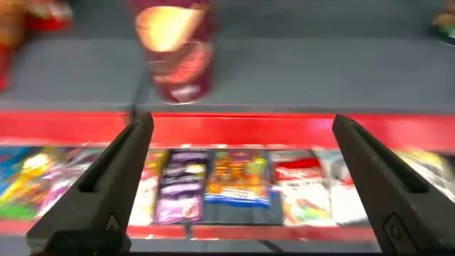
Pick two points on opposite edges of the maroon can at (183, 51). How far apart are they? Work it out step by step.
True span: about 6.4 cm
Edges: (145, 51), (213, 51)
Span in the image = 213 - 145 = 68 px
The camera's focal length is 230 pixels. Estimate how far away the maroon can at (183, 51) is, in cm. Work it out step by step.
Depth = focal length * true span / span in the image = 230 * 6.4 / 68 = 21.6 cm
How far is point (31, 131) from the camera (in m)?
0.265
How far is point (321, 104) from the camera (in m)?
0.244
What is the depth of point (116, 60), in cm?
30.2
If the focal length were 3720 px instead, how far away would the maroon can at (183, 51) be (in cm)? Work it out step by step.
Depth = focal length * true span / span in the image = 3720 * 6.4 / 68 = 350.1 cm
